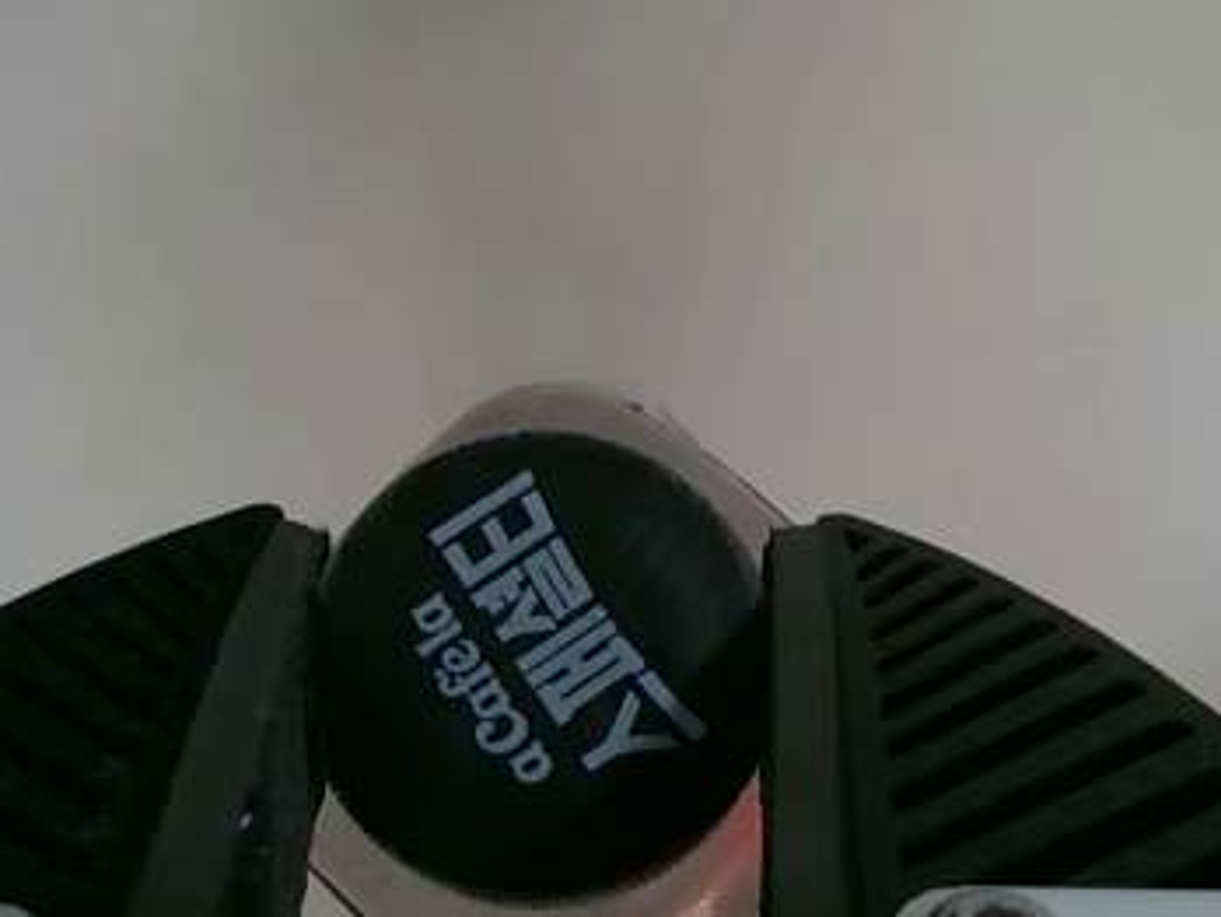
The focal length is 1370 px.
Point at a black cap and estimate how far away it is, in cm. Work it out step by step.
Position in the image: (540, 614)
Opposite edges: (542, 432), (542, 901)
Size in pixels = 901 − 432 = 469 px
Physical size ≈ 4.0 cm
Depth = focal length × physical size ÷ size in pixels = 1370 × 4.0 ÷ 469 = 11.7 cm
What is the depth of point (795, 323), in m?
0.345
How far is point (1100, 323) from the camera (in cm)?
34.4
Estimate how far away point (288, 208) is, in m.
0.361
